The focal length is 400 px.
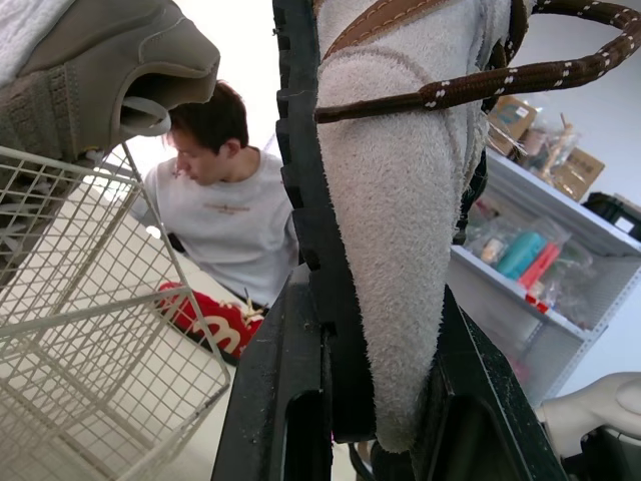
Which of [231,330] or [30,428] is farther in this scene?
[231,330]

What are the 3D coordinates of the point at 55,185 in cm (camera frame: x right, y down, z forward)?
(-15.2, -3.0, 22.2)

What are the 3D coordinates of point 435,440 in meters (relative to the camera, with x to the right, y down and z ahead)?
(0.017, 0.031, 0.059)

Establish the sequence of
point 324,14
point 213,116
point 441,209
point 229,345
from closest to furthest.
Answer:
point 441,209
point 324,14
point 229,345
point 213,116

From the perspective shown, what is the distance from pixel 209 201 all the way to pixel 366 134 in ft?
3.008

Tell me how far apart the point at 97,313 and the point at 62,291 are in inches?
4.52

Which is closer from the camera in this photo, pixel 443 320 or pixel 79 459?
pixel 443 320

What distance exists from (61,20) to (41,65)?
0.082 feet

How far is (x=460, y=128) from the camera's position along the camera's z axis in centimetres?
6.7

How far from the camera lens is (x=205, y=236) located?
3.094 ft

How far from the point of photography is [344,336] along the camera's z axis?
0.218 feet

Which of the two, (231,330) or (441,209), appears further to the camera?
(231,330)

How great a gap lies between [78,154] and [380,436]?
0.734 ft

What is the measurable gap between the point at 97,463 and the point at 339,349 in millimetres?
304

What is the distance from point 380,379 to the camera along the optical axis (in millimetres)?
62

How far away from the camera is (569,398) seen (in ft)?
1.004

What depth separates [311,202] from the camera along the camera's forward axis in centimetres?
7.6

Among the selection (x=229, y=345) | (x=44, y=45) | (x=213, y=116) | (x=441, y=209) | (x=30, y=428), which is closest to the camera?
(x=441, y=209)

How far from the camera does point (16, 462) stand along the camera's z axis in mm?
249

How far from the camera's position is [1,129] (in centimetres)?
19.2

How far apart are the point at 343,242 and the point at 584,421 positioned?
31.6 cm

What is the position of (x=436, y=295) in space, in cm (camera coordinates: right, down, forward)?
(1.8, 0.9, 6.1)

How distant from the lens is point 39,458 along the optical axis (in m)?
0.259
